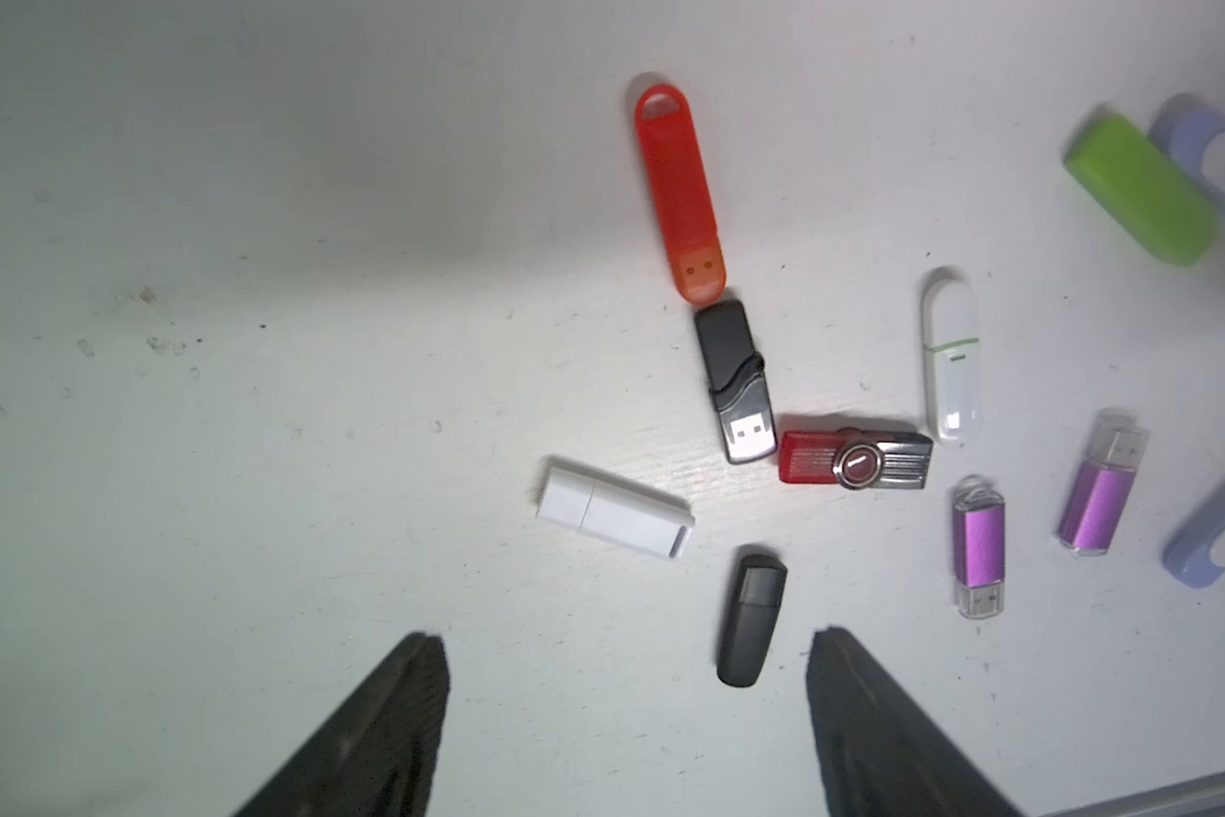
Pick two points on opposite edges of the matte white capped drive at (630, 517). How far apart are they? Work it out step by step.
True span ≈ 5.5 cm
Edge pixels: (543, 491), (689, 535)
Span in the image = √((689 − 543)² + (535 − 491)²) = 152 px
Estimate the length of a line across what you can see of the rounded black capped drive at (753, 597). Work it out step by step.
True span ≈ 5.4 cm
Edge pixels: (735, 686), (764, 550)
Span in the image = √((764 − 735)² + (686 − 550)²) = 139 px
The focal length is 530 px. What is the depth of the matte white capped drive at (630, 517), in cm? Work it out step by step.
Depth = focal length × true span / span in the image = 530 × 5.5 / 152 = 19.2 cm
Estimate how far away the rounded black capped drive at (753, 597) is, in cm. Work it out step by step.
Depth = focal length × true span / span in the image = 530 × 5.4 / 139 = 20.6 cm
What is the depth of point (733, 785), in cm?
23.3
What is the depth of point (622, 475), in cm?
19.6
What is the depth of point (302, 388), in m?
0.181
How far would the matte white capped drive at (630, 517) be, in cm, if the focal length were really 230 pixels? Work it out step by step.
Depth = focal length × true span / span in the image = 230 × 5.5 / 152 = 8.3 cm
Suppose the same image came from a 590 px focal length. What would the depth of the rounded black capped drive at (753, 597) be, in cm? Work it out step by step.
Depth = focal length × true span / span in the image = 590 × 5.4 / 139 = 22.9 cm
